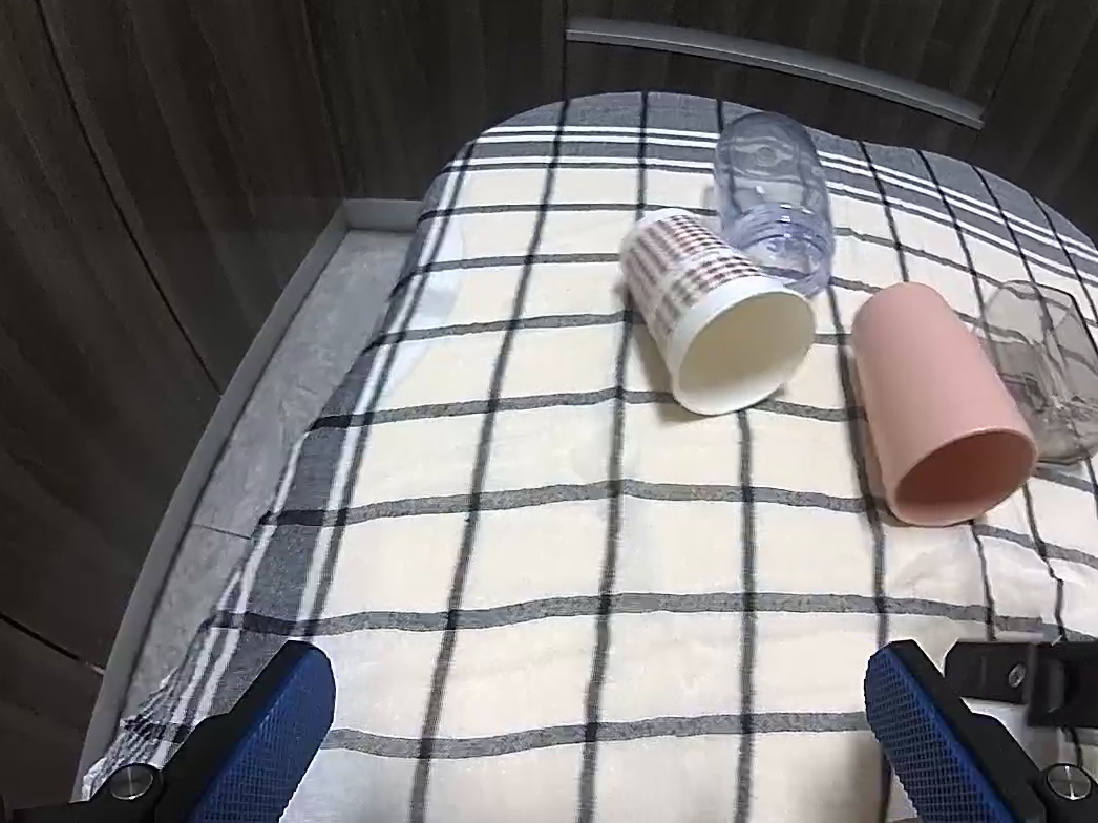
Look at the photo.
Is the pink cup at column 948, row 430's center x pixel coordinate less than the white cup at column 732, row 331's?
[a] no [b] yes
[a] no
Should a gripper that must stay clear of the white cup at column 732, row 331 avoid moving right from the pink cup at column 948, row 430, as seen by the camera?
[a] yes [b] no
[b] no
